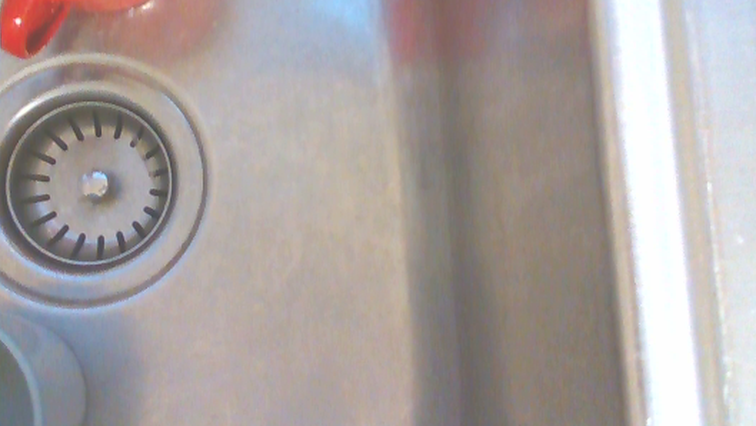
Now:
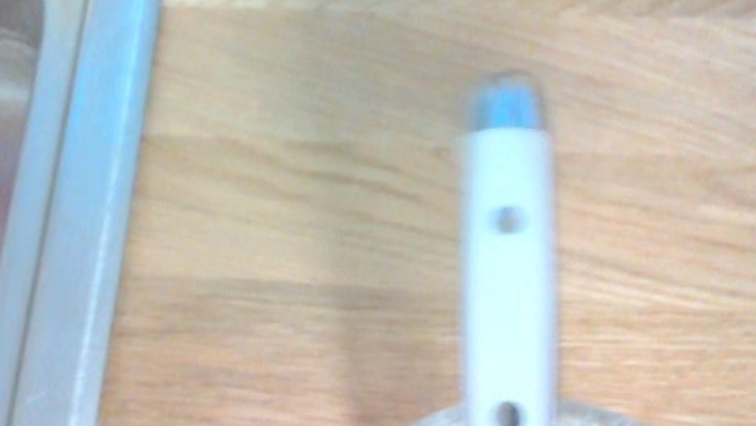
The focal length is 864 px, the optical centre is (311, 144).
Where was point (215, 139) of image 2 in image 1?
out of view
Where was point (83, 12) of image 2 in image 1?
out of view
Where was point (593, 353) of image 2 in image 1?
out of view
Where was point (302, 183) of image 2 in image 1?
out of view
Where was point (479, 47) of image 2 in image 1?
out of view
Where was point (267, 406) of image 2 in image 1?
out of view
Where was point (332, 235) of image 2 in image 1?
out of view
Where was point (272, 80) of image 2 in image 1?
out of view
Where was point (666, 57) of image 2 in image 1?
out of view
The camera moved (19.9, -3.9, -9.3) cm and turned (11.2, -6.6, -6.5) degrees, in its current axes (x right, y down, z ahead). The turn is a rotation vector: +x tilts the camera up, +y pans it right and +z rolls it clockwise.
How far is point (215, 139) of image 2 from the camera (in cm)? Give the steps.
Same point in image 1: out of view, so can't triangulate
Depth by eye ≈ 30.4 cm
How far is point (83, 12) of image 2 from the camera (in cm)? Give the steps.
Same point in image 1: out of view, so can't triangulate
Depth by eye ≈ 31.7 cm
